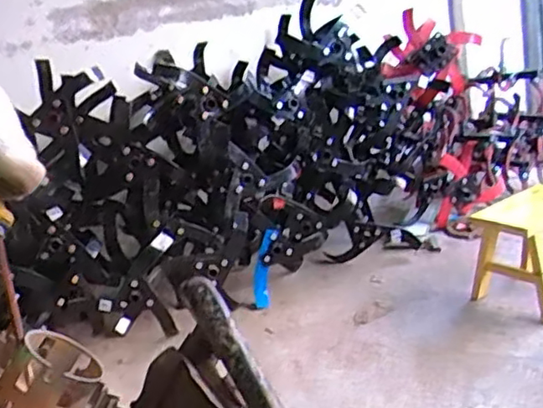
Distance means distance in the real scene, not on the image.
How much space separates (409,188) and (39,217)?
1.25m

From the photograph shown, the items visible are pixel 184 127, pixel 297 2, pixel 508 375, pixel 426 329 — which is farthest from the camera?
pixel 297 2

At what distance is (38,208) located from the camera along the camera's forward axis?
159.8 centimetres

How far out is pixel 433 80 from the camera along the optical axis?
2007mm

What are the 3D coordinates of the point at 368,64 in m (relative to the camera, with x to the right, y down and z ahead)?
(0.301, -0.434, 1.950)

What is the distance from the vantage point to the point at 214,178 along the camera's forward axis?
178.8 centimetres

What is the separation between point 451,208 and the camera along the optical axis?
223.0 centimetres

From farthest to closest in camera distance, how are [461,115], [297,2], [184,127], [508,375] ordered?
[461,115] > [297,2] > [184,127] > [508,375]

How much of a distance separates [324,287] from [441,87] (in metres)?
0.74

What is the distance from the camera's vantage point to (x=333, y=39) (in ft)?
5.98

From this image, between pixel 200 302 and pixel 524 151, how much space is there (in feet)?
6.74

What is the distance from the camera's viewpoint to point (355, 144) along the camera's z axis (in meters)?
2.22

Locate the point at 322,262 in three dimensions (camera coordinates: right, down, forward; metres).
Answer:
(0.170, 0.195, 2.107)

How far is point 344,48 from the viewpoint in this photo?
6.154 feet

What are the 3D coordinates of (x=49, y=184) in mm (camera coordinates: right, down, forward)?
(-571, -51, 1632)

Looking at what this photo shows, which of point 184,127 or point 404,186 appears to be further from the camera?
point 404,186

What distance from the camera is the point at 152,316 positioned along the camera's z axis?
1818 millimetres

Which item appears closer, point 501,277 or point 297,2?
point 501,277

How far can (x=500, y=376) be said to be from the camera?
1.42m

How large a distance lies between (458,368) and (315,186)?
0.84 m

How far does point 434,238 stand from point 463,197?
0.611 feet

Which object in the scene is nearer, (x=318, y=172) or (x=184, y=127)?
(x=184, y=127)

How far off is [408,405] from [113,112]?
3.505 ft
